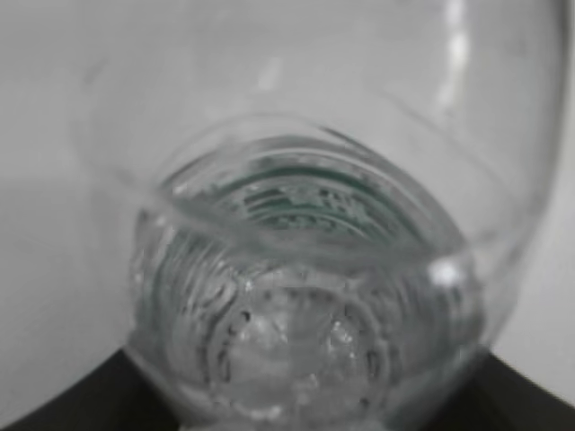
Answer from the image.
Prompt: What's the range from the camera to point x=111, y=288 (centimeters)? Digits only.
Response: 17.2

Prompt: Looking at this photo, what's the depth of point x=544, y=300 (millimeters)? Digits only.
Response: 166

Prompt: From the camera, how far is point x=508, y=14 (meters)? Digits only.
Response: 0.294

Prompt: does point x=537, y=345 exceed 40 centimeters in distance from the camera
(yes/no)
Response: no

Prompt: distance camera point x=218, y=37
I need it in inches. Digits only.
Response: 10.3

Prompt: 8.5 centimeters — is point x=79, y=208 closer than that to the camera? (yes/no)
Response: no

